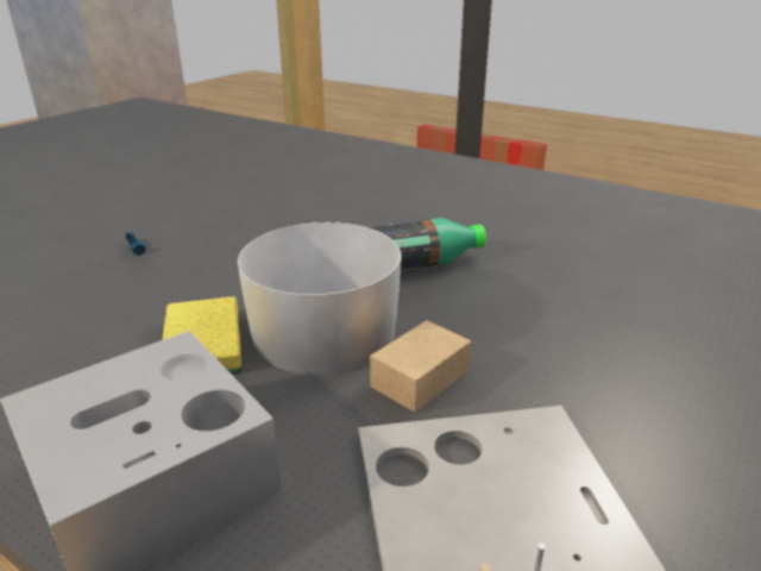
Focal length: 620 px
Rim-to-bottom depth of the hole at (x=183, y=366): 0.5 centimetres
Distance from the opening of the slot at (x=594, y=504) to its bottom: 0.6 centimetres
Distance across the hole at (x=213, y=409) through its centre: 4.6 centimetres
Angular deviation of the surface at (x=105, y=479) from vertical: 90 degrees
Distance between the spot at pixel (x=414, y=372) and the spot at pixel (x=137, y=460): 24.0 centimetres
